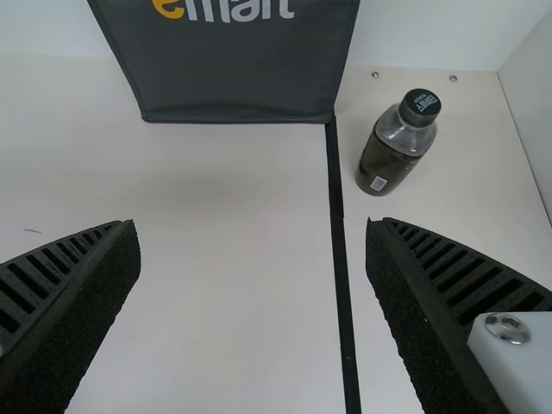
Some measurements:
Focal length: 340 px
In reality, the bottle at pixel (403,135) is 6.4 cm wide.
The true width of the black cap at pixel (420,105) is 3.8 cm.
